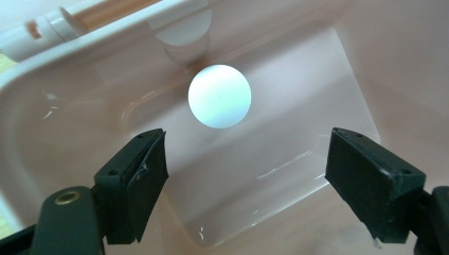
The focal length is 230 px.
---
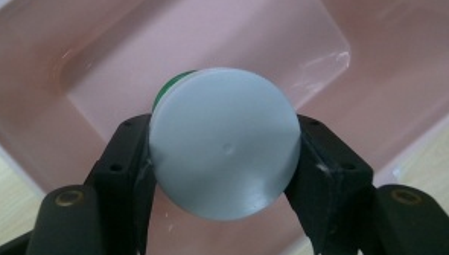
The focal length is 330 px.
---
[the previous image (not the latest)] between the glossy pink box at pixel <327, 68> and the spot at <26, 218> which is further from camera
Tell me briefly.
The glossy pink box at pixel <327, 68> is the farther one.

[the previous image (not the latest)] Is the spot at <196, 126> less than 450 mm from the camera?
yes

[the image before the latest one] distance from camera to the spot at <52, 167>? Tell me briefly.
It's 93 mm away.

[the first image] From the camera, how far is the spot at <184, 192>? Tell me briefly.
That's 204 mm.

